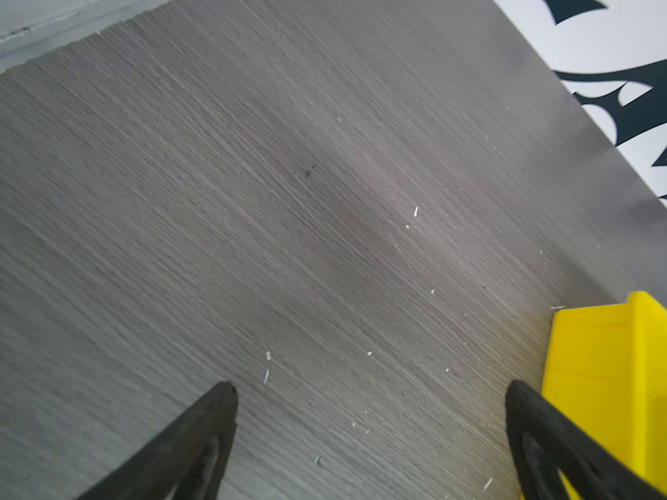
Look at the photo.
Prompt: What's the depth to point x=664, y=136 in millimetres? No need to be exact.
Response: about 401mm

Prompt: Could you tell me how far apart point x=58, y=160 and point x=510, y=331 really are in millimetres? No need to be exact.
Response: about 346mm

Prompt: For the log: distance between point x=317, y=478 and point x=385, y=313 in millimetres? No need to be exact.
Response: about 103mm

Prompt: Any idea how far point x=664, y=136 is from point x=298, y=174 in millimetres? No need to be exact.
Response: about 603mm

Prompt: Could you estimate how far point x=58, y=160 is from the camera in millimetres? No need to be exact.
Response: about 173mm

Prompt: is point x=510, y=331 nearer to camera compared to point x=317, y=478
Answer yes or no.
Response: no

